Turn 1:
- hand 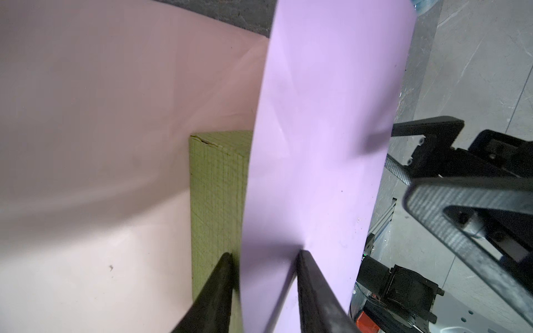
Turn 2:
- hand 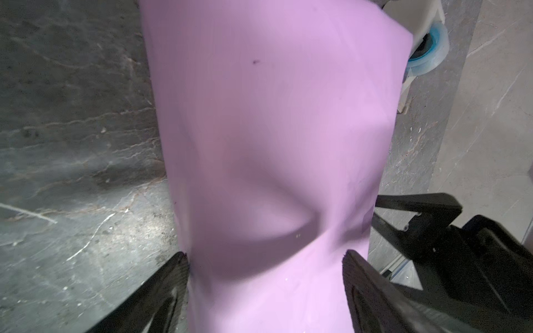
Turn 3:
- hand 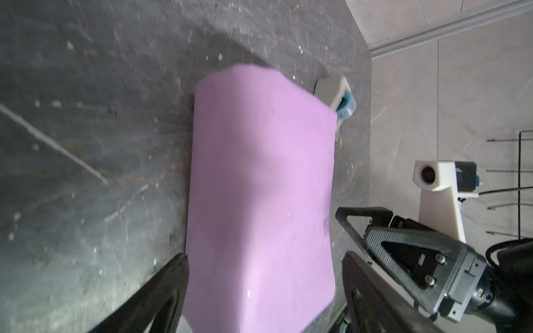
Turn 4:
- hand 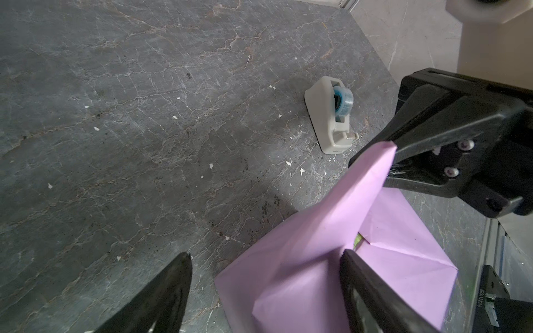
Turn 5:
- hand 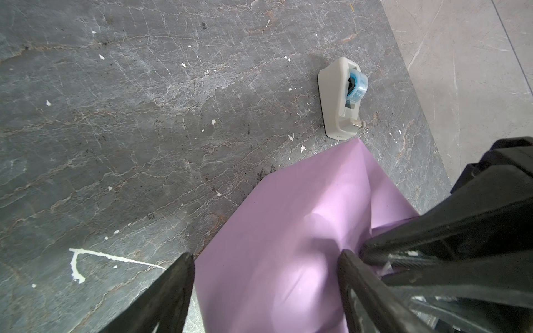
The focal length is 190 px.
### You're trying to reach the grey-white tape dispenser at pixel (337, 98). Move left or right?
right

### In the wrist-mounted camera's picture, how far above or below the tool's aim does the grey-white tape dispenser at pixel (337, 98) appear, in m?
0.035 up

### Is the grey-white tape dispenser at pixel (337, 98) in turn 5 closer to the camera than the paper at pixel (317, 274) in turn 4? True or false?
false

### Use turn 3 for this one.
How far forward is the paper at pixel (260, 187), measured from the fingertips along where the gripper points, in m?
0.045

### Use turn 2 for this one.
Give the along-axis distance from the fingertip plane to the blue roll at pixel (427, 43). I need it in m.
0.157

